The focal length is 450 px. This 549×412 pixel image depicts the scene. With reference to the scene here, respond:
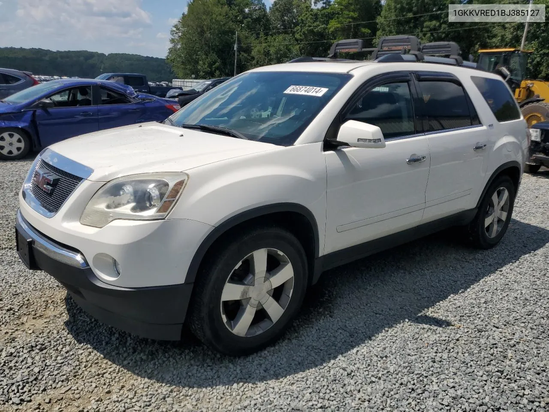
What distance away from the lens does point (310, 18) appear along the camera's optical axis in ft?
206

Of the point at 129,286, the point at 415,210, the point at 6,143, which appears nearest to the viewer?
the point at 129,286

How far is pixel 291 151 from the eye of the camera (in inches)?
109

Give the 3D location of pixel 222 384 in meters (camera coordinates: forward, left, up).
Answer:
(2.52, 0.29, -1.00)

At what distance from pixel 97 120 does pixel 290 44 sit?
6063 cm

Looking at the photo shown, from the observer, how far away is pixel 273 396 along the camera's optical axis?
2424mm

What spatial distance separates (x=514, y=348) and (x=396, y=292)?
0.95m

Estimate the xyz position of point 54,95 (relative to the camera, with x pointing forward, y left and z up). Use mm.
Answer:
(8414, 4110, 2065)

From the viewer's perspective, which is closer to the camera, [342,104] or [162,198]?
[162,198]

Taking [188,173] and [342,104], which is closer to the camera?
[188,173]

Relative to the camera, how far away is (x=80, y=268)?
2.34 meters

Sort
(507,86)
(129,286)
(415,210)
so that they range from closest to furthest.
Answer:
1. (129,286)
2. (415,210)
3. (507,86)

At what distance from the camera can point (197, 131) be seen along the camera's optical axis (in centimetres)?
322

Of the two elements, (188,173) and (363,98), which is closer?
(188,173)

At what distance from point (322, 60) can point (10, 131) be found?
6.68 m

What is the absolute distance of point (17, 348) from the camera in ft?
8.87

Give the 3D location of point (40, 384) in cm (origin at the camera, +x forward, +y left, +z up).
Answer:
(242, 126, -96)

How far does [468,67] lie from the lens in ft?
14.8

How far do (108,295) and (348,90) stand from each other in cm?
202

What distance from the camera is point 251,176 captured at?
2.54 meters

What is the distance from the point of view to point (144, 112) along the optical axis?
9.29 m

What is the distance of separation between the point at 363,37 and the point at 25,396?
64560 millimetres

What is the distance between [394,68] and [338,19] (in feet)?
206
